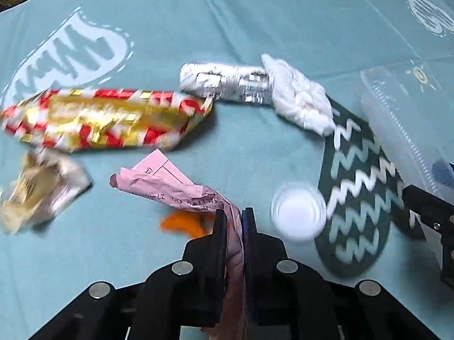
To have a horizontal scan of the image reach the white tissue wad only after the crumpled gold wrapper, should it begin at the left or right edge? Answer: Left.
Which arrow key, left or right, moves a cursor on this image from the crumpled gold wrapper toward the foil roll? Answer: Right.
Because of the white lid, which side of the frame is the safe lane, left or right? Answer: Left.
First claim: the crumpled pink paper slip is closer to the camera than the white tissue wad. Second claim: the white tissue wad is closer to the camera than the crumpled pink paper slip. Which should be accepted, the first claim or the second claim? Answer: The first claim.
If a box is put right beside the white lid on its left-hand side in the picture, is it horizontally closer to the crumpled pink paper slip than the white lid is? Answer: Yes.
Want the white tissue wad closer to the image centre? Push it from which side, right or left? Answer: Right.
